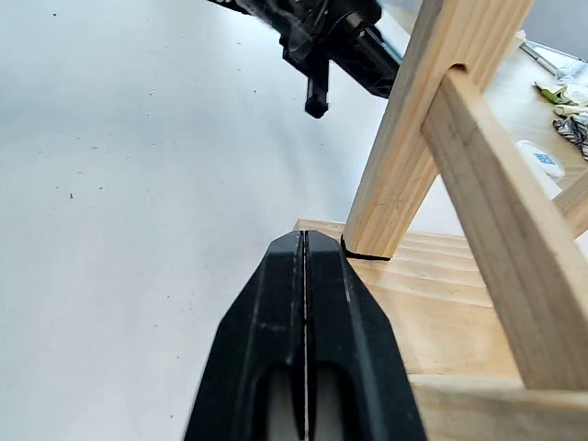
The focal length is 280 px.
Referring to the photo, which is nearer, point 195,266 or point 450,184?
point 450,184

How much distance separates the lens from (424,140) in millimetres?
135

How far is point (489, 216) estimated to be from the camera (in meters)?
0.094

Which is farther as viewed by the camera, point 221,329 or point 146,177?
point 146,177

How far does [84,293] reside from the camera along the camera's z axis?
0.162 m

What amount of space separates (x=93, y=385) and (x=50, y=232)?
101 mm

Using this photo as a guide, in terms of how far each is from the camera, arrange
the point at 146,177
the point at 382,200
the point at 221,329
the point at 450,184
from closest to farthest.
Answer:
the point at 221,329 < the point at 450,184 < the point at 382,200 < the point at 146,177

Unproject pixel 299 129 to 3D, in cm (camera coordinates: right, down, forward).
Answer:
(-0.1, -11.4, 31.6)

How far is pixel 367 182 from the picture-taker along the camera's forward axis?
0.163 m

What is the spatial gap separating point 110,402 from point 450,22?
8.73 inches

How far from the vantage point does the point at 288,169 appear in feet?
0.890

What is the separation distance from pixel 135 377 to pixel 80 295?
0.059 meters

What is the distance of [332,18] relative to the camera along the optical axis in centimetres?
18.3

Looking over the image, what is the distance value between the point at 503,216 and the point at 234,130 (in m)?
0.254

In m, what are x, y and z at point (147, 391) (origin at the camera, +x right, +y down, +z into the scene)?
(-0.078, 0.083, 0.143)

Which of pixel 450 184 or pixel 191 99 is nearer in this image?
pixel 450 184

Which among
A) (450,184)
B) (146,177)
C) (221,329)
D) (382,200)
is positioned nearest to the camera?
(221,329)

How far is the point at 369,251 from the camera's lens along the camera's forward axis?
19.2cm

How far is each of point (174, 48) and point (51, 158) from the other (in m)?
0.223

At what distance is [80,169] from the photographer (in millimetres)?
210

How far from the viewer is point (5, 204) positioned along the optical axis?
180mm

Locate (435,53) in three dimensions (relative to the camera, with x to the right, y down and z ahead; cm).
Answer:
(5.3, -6.9, 11.0)

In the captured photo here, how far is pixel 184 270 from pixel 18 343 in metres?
0.086
